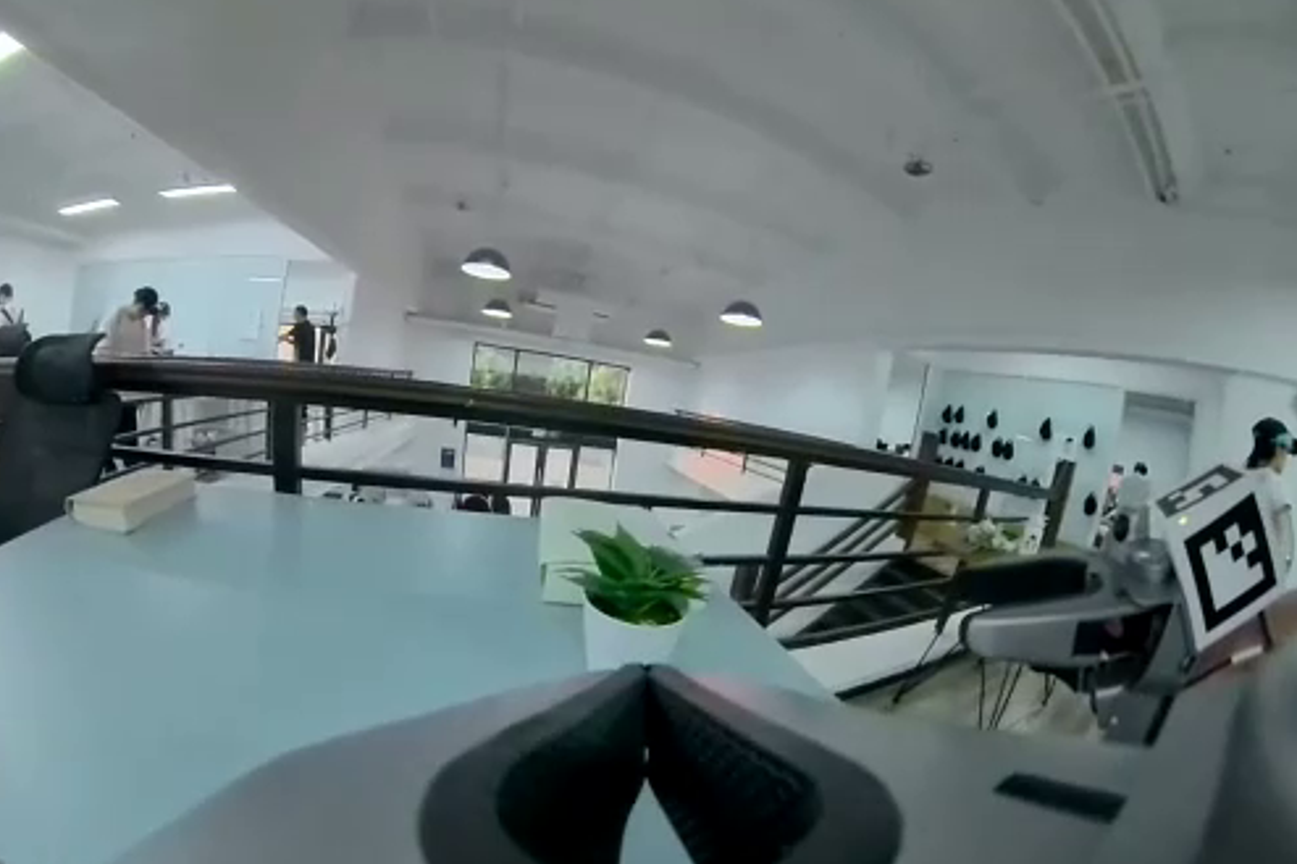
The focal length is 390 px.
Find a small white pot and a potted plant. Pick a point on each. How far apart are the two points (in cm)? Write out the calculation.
Small white pot: pixel (615, 642), depth ≈ 36.2 cm
Potted plant: pixel (644, 592), depth ≈ 37.5 cm
Gap in the image plane ≈ 5.4 cm
Depth gap = 37.5 - 36.2 = 1.3 cm
Total distance = √(gap in the image plane² + depth gap²) = √(5.4² + 1.3²) = 5.6 cm
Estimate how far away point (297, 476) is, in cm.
76.0
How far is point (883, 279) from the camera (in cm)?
377.2
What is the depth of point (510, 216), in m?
4.744
